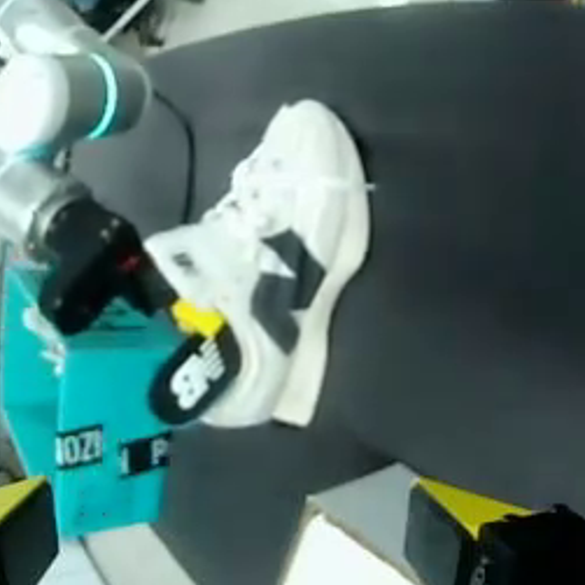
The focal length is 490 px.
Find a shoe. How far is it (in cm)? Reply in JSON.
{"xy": [271, 259], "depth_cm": 38.7}
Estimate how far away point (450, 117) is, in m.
0.324
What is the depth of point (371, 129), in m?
0.386
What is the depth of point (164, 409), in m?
0.384
